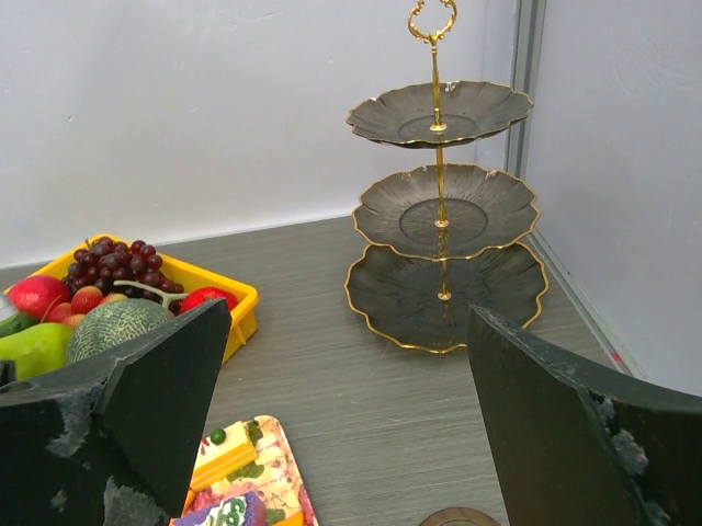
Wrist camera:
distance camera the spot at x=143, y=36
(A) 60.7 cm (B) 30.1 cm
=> (A)
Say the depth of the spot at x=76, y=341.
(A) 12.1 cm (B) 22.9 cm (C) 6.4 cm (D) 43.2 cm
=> (D)
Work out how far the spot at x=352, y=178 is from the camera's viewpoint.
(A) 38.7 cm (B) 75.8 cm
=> (B)
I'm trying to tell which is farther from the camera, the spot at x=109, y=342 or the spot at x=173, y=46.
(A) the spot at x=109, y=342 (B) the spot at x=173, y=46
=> (B)
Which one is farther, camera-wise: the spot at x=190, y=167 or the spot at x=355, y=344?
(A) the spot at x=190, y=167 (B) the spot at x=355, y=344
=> (A)
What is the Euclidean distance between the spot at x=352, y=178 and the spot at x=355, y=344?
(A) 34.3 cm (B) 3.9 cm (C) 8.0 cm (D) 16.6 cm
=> (A)
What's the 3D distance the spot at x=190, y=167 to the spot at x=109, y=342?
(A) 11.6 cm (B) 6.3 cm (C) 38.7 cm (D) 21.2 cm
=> (C)
